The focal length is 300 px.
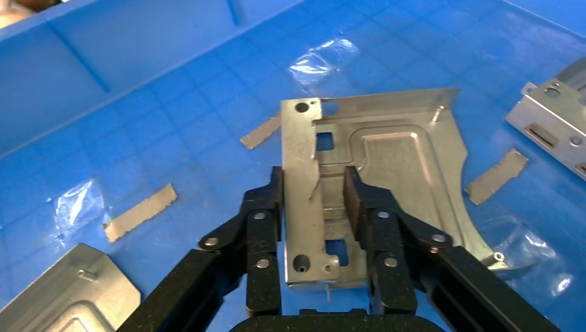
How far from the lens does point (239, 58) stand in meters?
0.30

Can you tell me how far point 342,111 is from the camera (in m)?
0.23

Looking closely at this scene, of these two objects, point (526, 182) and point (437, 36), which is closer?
point (526, 182)

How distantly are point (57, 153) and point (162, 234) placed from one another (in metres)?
0.14

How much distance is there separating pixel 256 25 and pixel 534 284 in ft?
1.07

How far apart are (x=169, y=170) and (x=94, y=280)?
9.3 cm

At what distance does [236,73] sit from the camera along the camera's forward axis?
293mm

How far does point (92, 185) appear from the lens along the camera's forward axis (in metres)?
0.24

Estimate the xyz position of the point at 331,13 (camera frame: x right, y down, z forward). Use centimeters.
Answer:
(4.1, -16.9, 32.3)

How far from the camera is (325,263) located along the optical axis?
0.520 feet

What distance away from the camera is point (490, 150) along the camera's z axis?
0.752 feet

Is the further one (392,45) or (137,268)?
(392,45)

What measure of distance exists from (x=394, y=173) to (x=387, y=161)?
0.035 ft

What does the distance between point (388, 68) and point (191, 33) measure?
193 millimetres

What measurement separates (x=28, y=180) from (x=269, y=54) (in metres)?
0.24

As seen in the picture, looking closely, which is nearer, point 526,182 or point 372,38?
point 526,182

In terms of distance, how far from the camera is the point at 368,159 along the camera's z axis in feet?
0.70

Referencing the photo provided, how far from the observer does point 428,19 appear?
1.010 ft

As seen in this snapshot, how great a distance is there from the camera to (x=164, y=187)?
0.24 m

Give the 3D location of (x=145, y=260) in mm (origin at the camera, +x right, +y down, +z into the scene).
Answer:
(-105, 64, 211)

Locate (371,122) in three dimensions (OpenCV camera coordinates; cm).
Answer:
(6.0, -3.7, 23.4)
